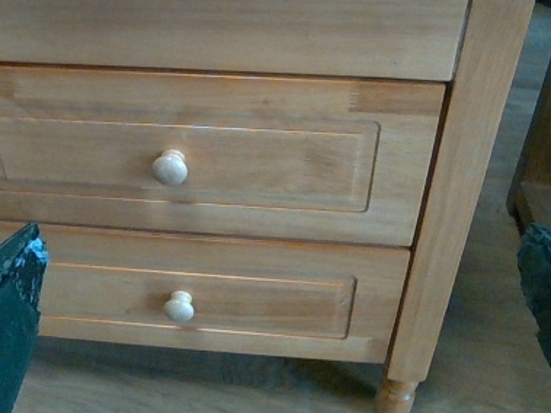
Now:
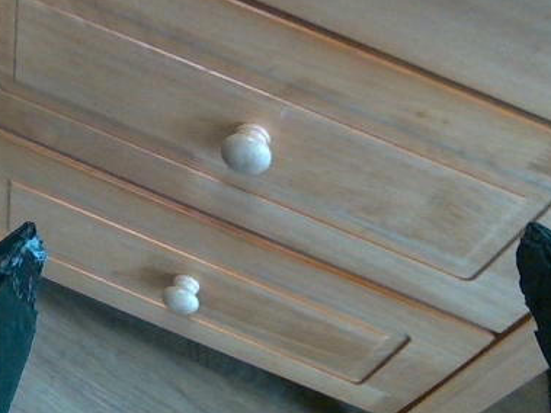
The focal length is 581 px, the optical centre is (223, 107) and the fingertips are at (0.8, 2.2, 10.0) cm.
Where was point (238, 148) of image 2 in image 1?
[161, 167]
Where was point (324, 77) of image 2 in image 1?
[197, 100]
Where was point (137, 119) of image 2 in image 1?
[95, 176]
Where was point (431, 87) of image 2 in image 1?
[261, 82]
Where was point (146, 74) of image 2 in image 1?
[88, 141]
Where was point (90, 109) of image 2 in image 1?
[63, 181]
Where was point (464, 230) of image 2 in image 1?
[339, 173]
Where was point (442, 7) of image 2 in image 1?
[240, 30]
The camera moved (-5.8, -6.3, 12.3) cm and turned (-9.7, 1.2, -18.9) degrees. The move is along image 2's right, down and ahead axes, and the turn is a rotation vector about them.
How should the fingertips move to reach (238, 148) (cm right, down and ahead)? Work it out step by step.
Match in image 1: (161, 167)
Lens distortion: small
With the camera's turn undone = (161, 167) rotated by (9.7, -1.2, 18.9) degrees = (149, 45)
Disparity in y = 45 - 148 = -103 px
Pixels from centre = 45 - 107 = -62 px
Depth = (focal length * move down - pixels from centre * move ahead) / disparity = (581 * (-6.3) - (-62) * 12.3) / (-103) = (-3660.3 - (-762.6)) / (-103) = -2897.7 / (-103) = 28.1 cm
Right of the camera = (x - centre x) * depth / focal length = (238 - 223) * 28.1 / 581 = 0.7 cm
Down from the camera = (y - centre y) * depth / focal length = (148 - 107) * 28.1 / 581 = 2.0 cm
Offset = (right, down, depth) - fingertips = (0.7, 2.0, 28.1) - (0.8, 2.2, 10.0) = (-0.1, -0.2, 18.1) cm
If I closed now, would that point be between the fingertips? no
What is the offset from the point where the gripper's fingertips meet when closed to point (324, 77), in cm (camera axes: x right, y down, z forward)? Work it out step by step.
Match in image 1: (197, 100)
Lens distortion: small
With the camera's turn undone = (197, 100) rotated by (9.7, -1.2, 18.9) degrees = (204, -8)
Disparity in x = 204 - 324 = -120 px
Pixels from centre = 204 - 223 = -19 px
Depth = (focal length * move right - pixels from centre * move ahead) / disparity = (581 * (-5.8) - (-19) * 12.3) / (-120) = (-3369.8 - (-233.7)) / (-120) = -3136.1 / (-120) = 26.1 cm
Right of the camera = (x - centre x) * depth / focal length = (324 - 223) * 26.1 / 581 = 4.5 cm
Down from the camera = (y - centre y) * depth / focal length = (77 - 107) * 26.1 / 581 = -1.3 cm
Offset = (right, down, depth) - fingertips = (4.5, -1.3, 26.1) - (0.8, 2.2, 10.0) = (3.7, -3.5, 16.1) cm
If I closed now, would that point be between the fingertips? no
